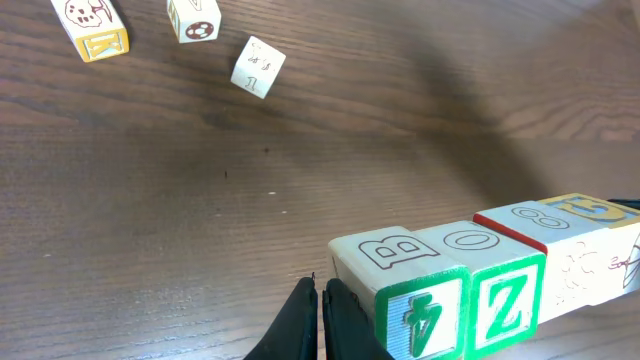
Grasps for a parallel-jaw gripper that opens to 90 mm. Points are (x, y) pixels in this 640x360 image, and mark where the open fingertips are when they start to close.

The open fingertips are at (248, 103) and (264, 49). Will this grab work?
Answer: Yes

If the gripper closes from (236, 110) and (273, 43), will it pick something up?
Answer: Yes

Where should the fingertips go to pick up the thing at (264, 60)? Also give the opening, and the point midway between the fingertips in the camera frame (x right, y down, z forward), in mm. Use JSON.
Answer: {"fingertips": [[225, 58], [283, 90]], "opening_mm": 52, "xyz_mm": [-55, -87, 266]}

